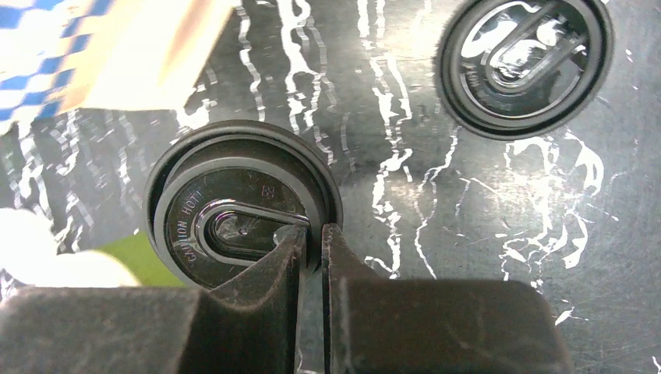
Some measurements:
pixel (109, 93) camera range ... 8.4 inches
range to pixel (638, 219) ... 7.8 inches
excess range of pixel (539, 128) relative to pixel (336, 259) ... 3.7 inches
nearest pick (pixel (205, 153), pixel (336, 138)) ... pixel (205, 153)
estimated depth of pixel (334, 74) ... 9.1 inches
